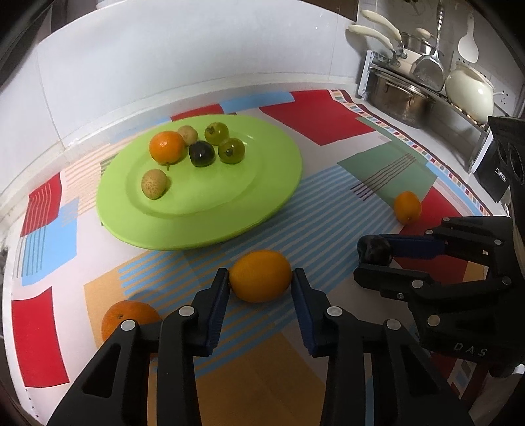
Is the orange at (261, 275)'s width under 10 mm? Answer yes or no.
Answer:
no
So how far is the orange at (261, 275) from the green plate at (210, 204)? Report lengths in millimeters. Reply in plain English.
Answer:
Just about 87 mm.
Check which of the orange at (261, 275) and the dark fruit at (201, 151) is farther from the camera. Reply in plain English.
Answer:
The dark fruit lies farther out.
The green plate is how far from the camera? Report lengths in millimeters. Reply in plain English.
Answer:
I'd estimate 168 mm.
